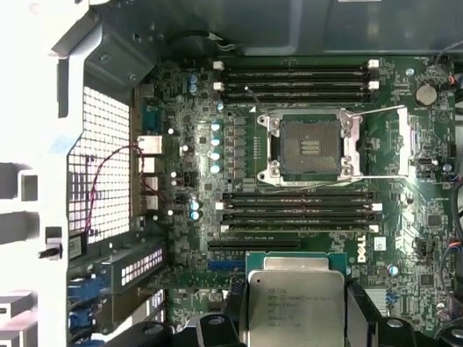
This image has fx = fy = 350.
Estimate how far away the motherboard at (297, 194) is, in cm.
33.9
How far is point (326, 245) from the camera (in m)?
0.342
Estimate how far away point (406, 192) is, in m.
0.340
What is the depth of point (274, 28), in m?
0.289
